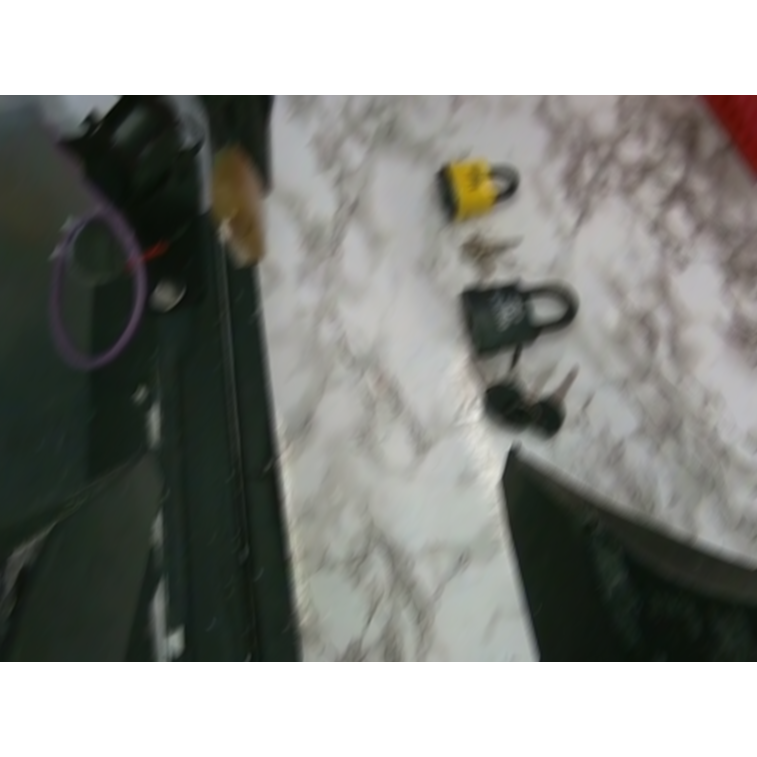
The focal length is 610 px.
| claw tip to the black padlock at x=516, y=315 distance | 35.8cm |
